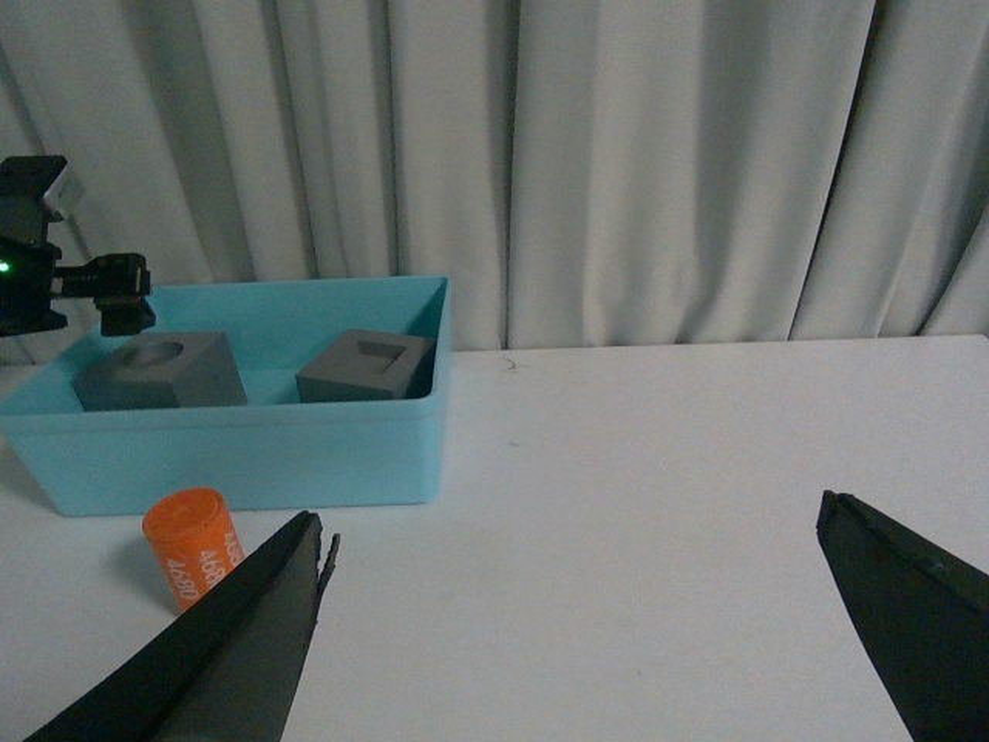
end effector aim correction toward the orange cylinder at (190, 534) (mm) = 184 to the left / 184 down
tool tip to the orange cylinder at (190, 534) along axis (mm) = 183
